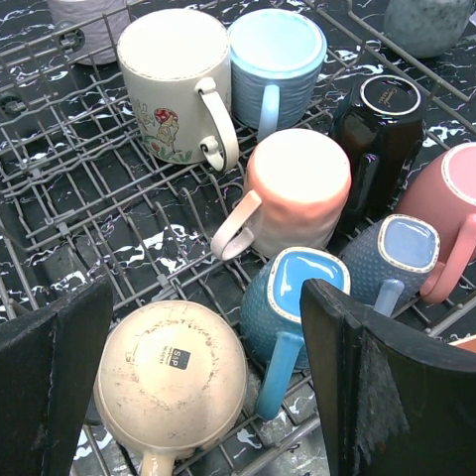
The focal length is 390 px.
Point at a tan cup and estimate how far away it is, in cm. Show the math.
Position in the image: (171, 384)
Opposite edges: (106, 426), (234, 333)
Size in the image = sqrt((234 - 106)^2 + (426 - 333)^2) = 158 px
Physical size ≈ 9.4 cm
Distance = focal length * physical size / size in the image = 390 * 9.4 / 158 = 23.2 cm
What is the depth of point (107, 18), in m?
0.440
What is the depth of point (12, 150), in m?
0.450
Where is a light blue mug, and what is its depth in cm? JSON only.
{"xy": [270, 309], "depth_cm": 24.0}
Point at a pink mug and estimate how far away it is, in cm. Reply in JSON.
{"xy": [468, 193], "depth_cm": 27.2}
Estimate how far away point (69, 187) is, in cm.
42.3
